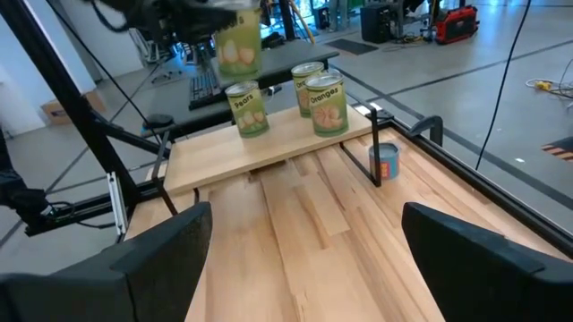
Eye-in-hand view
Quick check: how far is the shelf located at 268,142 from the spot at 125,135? 1.2 ft
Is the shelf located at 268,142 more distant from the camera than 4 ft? no
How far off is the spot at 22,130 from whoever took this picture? 15.4 ft
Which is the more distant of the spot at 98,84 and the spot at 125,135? the spot at 98,84
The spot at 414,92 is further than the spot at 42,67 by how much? 8.0 ft
